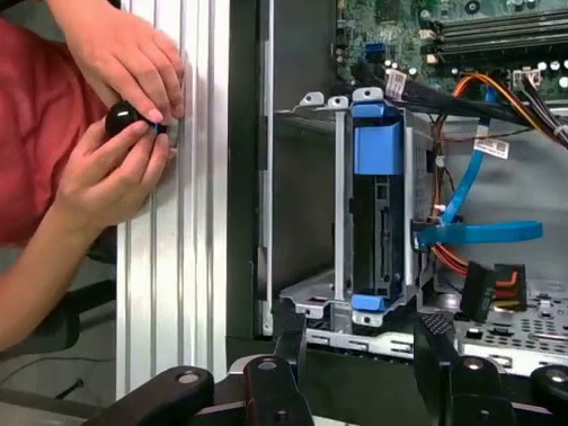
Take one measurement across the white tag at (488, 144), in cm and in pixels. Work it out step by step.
True span ≈ 2.4 cm
Endpoints: (476, 141), (508, 151)
Span in the image = √((508 - 476)² + (151 - 141)²) = 34 px
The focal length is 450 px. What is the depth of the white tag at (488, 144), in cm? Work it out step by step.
Distance from the camera = focal length × true span / span in the image = 450 × 2.4 / 34 = 31.8 cm
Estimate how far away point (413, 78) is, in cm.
38.2
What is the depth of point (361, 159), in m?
0.250
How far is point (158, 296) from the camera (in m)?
0.508
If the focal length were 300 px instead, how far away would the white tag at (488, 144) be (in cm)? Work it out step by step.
Distance from the camera = focal length × true span / span in the image = 300 × 2.4 / 34 = 21.2 cm
